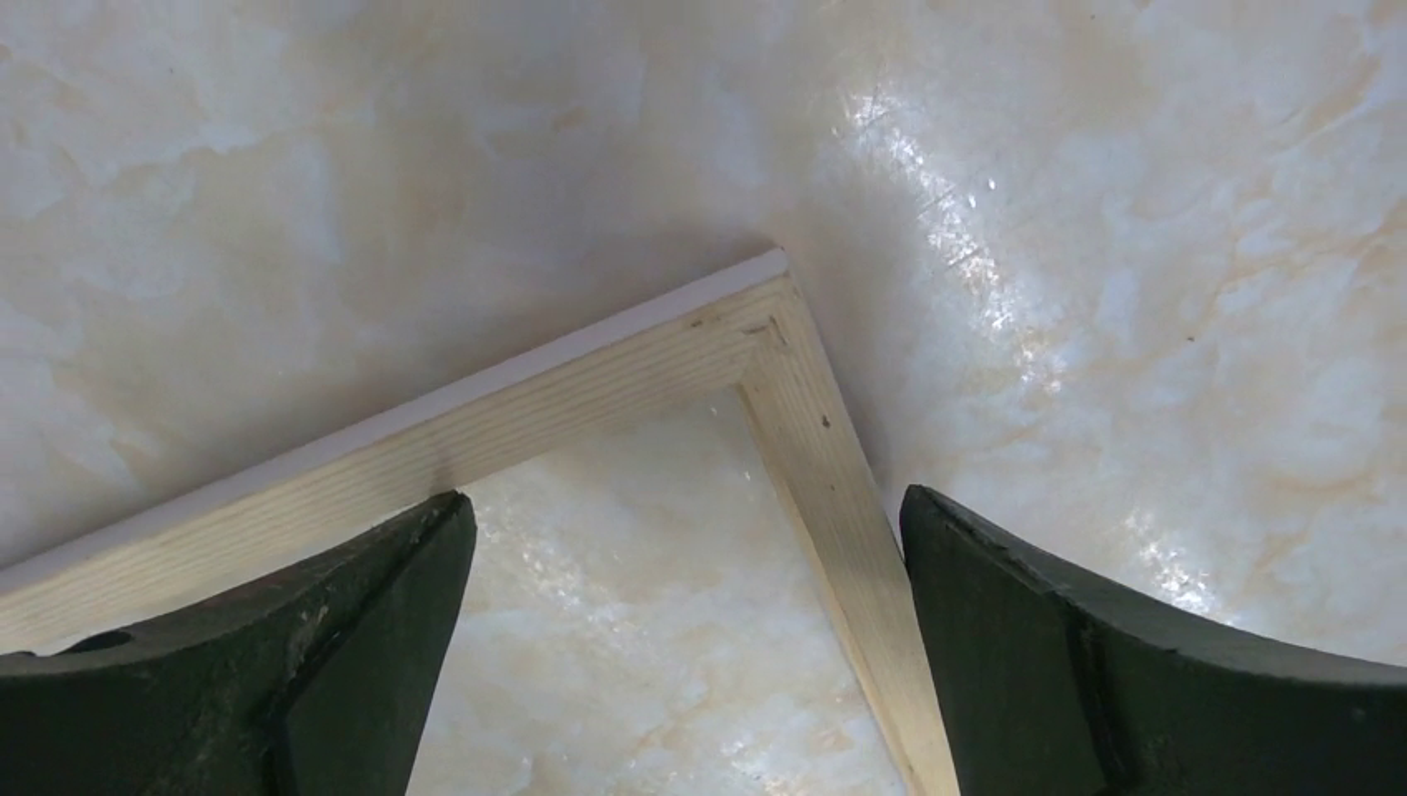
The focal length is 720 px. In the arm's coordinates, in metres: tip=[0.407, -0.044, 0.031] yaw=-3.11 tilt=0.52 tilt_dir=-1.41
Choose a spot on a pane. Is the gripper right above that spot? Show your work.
Pane: pixel (647, 675)
Where the gripper would land: (689, 475)
Error right in the image ≈ -0.011 m
Error up in the image ≈ -0.060 m
Image right, in the arm's axes = (cos(yaw), sin(yaw)) = (cos(-3.11), sin(-3.11)) = (-1.000, -0.032)
Image up, in the arm's axes = (-sin(yaw), cos(yaw)) = (0.032, -1.000)
Move = error right · image right + error up · image up = -0.011 · (-1.000, -0.032) + (-0.060) · (0.032, -1.000) = (0.009, 0.060) m
New position = tip + move = (0.407, -0.044) + (0.009, 0.060) = (0.416, 0.016) m
Distance to move = √(0.009² + 0.060²) = 0.061 m
Lined up (within 0.02 m)? 0.061 ≥ 0.02, so no
